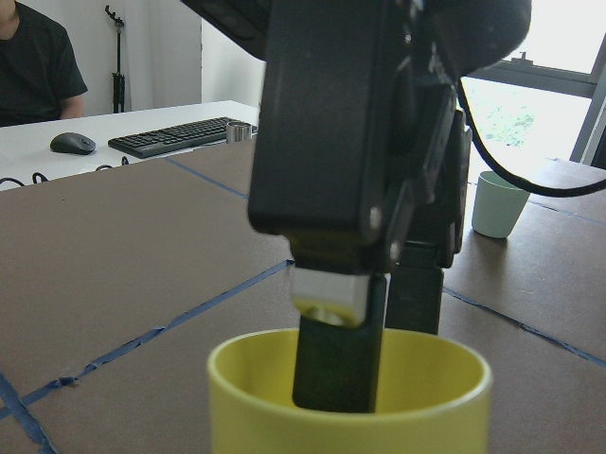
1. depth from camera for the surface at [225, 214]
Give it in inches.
25.1
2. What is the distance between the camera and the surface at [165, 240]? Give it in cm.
55.3
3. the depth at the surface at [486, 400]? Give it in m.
0.108
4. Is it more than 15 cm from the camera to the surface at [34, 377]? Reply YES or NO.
YES
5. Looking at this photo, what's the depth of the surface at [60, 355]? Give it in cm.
36.8
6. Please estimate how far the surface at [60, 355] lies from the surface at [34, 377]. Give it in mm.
27
